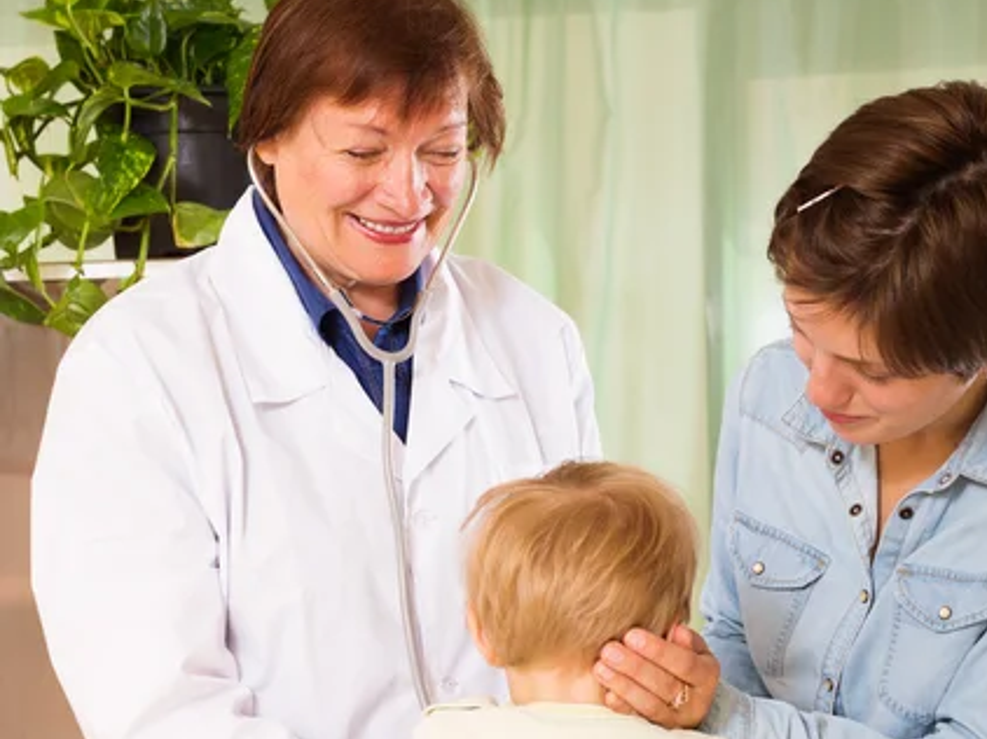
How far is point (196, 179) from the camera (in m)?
2.303
